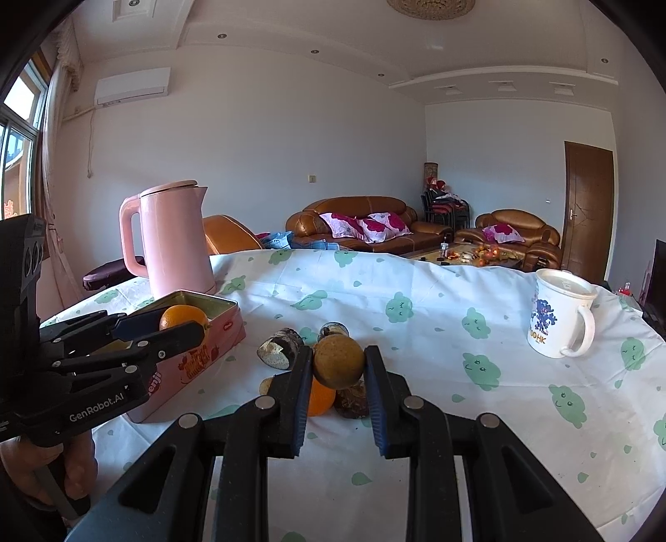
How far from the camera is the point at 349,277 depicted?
0.45 metres

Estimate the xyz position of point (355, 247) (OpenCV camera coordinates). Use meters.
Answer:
(0.176, -0.357, 2.271)

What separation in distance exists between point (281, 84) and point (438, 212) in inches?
116.11

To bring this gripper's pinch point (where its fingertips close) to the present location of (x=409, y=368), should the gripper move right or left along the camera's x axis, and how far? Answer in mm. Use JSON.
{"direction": "right", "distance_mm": 78}

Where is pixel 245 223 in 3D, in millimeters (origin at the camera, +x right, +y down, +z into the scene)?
(-964, -679, 2555)

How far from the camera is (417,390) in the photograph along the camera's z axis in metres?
0.23

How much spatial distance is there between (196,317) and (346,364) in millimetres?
118

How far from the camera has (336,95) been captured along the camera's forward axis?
274.5cm

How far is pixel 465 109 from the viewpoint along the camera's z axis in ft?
10.60

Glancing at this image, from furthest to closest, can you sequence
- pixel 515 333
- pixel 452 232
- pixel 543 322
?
pixel 452 232 → pixel 515 333 → pixel 543 322

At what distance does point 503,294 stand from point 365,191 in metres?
3.40

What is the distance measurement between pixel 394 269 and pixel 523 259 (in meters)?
2.74

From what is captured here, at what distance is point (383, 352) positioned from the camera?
0.947ft

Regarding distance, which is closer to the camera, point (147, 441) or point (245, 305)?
point (147, 441)

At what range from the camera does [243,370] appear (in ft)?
0.85

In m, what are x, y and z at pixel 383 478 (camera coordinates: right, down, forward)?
(0.034, 0.135, 0.141)

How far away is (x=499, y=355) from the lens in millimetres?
260

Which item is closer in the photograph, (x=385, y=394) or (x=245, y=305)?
(x=385, y=394)

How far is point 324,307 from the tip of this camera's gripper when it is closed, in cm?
27.3

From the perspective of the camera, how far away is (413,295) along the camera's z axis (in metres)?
0.40

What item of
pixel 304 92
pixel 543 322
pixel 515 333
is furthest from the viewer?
pixel 304 92

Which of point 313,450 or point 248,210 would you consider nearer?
point 313,450

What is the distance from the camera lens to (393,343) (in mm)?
306

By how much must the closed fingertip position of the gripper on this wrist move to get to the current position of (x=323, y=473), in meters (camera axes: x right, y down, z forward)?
(-0.010, 0.097, 0.019)

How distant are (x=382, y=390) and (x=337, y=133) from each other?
352.3 cm

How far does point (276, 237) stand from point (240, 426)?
159.3cm

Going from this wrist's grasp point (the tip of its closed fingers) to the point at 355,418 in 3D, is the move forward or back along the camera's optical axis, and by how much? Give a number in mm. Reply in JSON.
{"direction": "forward", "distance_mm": 68}
